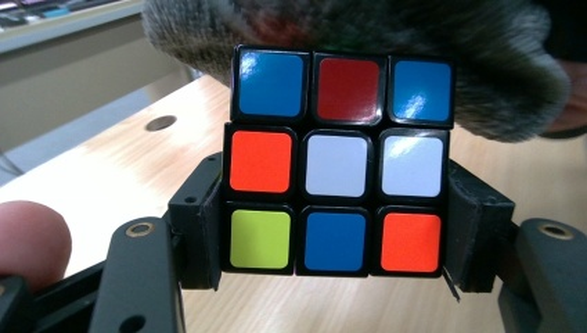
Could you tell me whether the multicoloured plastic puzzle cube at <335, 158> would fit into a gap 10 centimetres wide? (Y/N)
Y

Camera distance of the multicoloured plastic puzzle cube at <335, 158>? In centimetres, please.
8.3 centimetres

